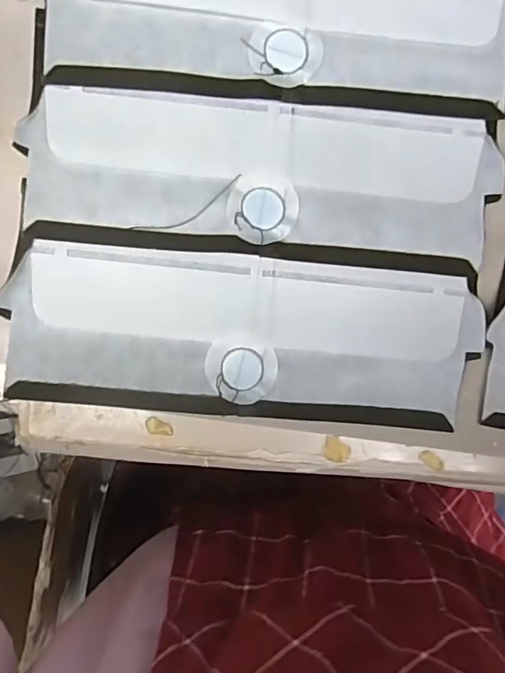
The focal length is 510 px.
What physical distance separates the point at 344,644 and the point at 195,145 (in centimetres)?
23.8

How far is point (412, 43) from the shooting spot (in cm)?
26.3

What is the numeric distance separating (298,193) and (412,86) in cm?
8.1

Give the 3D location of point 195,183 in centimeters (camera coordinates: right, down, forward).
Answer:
(-2.9, -7.7, 25.6)

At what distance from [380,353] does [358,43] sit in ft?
0.519

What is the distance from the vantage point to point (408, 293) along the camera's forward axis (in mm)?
272

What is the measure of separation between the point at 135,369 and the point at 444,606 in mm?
185

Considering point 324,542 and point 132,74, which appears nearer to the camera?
point 132,74

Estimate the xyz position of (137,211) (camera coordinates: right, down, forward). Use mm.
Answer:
(-58, -62, 254)

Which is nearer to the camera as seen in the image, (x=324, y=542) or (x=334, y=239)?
(x=334, y=239)

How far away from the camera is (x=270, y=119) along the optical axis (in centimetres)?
25.8

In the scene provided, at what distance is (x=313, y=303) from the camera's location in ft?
0.877

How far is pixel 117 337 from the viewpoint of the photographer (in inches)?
10.22

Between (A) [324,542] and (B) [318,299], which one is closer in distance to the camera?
(B) [318,299]

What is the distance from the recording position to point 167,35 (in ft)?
0.812

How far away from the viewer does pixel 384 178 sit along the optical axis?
0.267 metres

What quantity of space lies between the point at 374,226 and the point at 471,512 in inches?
14.56

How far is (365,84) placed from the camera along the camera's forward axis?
260 mm

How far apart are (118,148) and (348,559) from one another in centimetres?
24.4

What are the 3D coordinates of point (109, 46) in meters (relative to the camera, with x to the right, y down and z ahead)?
(-0.069, -0.141, 0.245)

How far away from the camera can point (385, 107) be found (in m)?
0.264
